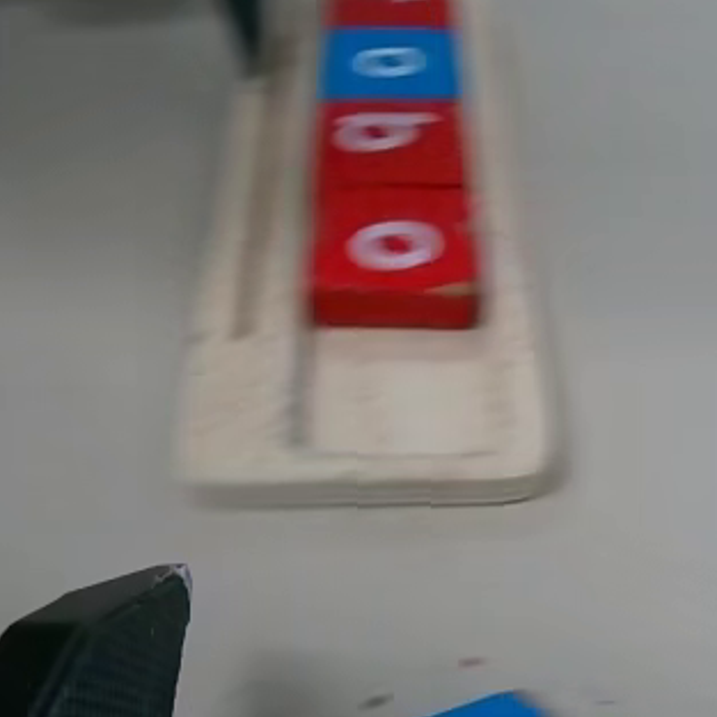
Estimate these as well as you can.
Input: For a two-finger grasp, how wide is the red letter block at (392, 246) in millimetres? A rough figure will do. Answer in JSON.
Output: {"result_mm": 30}
